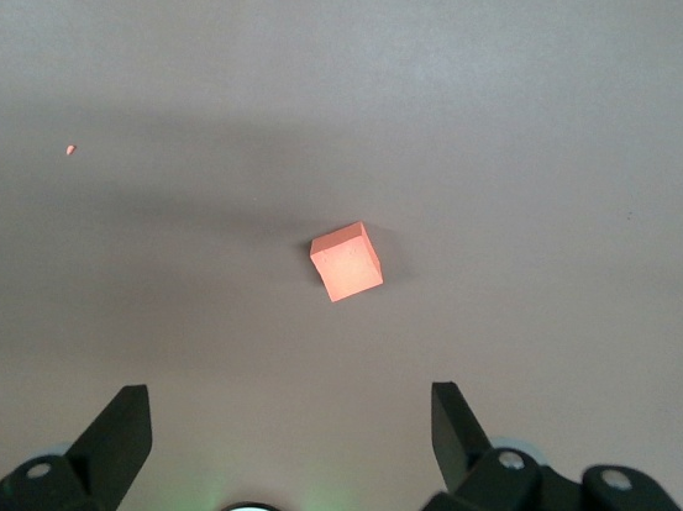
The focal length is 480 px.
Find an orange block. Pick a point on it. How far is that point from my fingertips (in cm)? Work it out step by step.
Where the fingertips would meet: at (291, 390), depth ≈ 16.4 cm
Orange block: at (346, 261), depth ≈ 51.7 cm
Forward = object depth − fingertip depth = 51.7 − 16.4 = 35.3 cm
Right of the fingertips ≈ 3.6 cm
Down from the fingertips ≈ -1.2 cm
Straight-line distance = √(forward² + right² + down²) = √(35.3² + 3.6² + (-1.2)²) = 35.5 cm
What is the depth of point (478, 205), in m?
0.557
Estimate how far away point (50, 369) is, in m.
0.640
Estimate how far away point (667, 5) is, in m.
0.493
